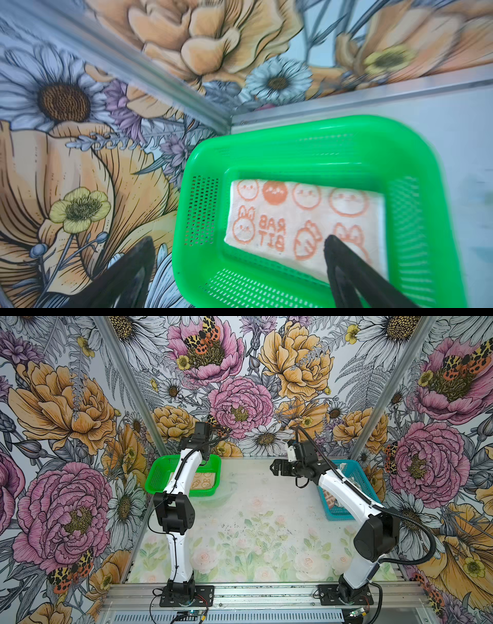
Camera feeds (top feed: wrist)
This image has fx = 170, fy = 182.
9.6 centimetres forward along the gripper axis — would that still leave it short of the green basket near <320, 149>?
yes

Give the lateral move that would center the gripper on the green basket near <320, 149>. Answer in a sentence.
Taken left-right from the claw, the green basket near <320, 149> is located 12.9 centimetres right.

